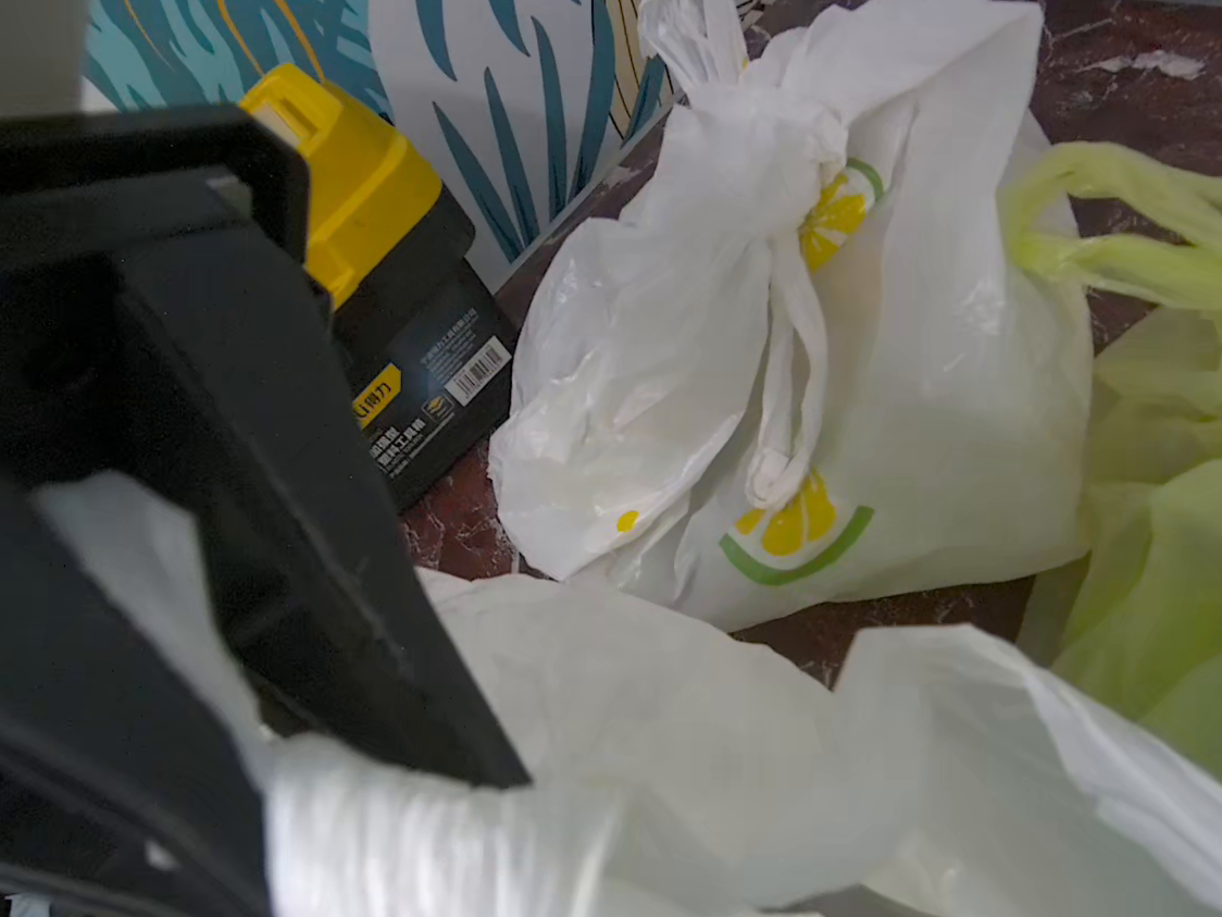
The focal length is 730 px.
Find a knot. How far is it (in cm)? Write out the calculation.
Location: (783, 213)
Endpoints: (738, 230), (779, 91)
Apparent size = sqrt((779 - 738)^2 + (230 - 91)^2) = 145 px
True size ≈ 5.3 cm
Distance from the camera = focal length * true size / apparent size = 730 * 5.3 / 145 = 26.7 cm
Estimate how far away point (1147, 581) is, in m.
0.181
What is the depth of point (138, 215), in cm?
8.9
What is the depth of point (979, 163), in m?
0.216
